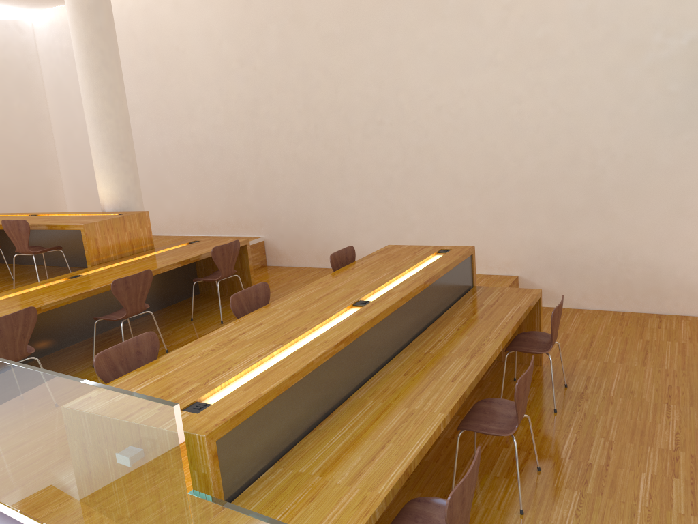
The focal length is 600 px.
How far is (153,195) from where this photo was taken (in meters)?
8.33

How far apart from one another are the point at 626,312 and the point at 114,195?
520cm

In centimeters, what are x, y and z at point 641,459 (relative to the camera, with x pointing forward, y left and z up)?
(334, -162, -109)

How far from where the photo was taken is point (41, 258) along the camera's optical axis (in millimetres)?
6895

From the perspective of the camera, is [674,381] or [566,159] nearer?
[674,381]

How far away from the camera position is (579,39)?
5.40 meters

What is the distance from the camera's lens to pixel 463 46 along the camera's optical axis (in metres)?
5.89

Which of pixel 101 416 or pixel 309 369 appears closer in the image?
pixel 101 416

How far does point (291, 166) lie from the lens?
7.15 meters

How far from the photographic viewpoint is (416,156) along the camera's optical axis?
638 centimetres

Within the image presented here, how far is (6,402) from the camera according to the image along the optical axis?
2631 mm

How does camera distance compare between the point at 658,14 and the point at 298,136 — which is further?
the point at 298,136

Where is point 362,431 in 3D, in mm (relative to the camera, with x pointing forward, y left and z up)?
(2685, -62, -752)

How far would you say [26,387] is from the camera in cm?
250

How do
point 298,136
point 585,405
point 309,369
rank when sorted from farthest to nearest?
1. point 298,136
2. point 585,405
3. point 309,369

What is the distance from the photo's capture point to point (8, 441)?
2.71 m

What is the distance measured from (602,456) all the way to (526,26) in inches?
155

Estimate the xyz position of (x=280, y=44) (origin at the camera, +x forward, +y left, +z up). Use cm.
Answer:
(684, 78, 246)

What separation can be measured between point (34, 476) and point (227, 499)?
1.01 m

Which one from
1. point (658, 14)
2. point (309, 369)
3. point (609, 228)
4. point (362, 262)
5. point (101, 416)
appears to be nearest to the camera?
point (101, 416)

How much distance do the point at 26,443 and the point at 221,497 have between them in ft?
3.34

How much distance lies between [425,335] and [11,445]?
91.1 inches

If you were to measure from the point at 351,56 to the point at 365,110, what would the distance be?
0.58m
